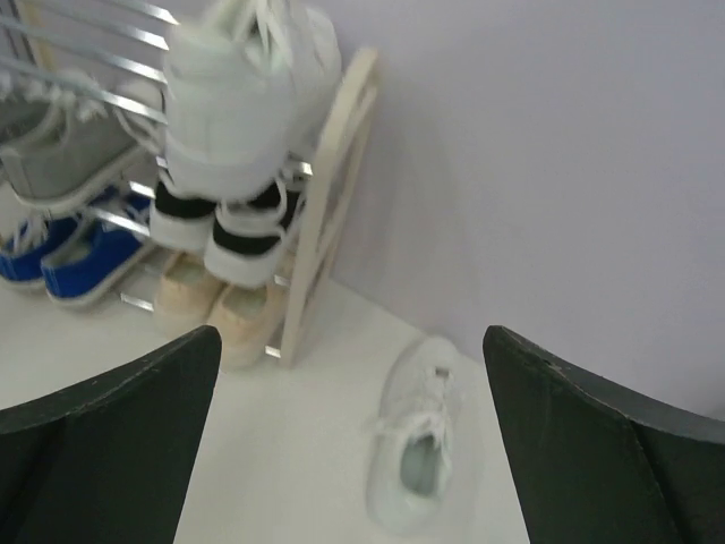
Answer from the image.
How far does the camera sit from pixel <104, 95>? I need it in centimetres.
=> 51.3 cm
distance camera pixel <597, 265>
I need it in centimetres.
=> 52.6 cm
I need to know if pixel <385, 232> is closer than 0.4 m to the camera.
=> no
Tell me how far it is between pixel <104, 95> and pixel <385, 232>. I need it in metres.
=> 0.391 m
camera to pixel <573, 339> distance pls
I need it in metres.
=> 0.610 m
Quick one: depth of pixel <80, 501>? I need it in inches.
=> 2.9 in
